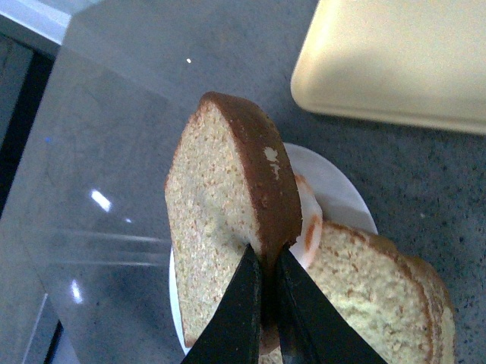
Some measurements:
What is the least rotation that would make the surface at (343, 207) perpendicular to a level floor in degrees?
83
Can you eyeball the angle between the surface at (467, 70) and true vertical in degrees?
88
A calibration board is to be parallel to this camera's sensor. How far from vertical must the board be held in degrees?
45
